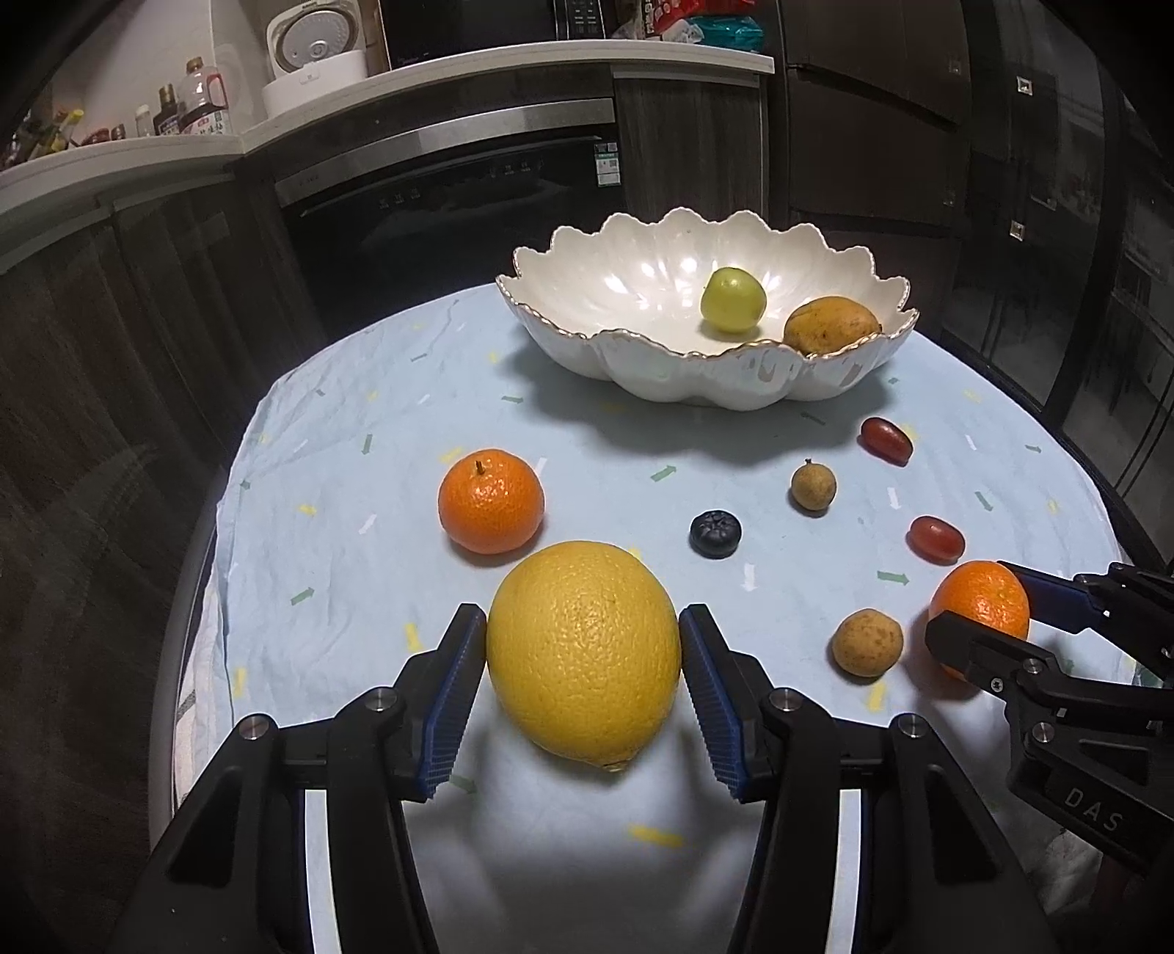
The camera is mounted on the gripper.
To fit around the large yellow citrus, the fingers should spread five centimetres.
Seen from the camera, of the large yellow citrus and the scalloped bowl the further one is the scalloped bowl.
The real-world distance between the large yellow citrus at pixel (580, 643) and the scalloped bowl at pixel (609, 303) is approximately thirty-two centimetres.
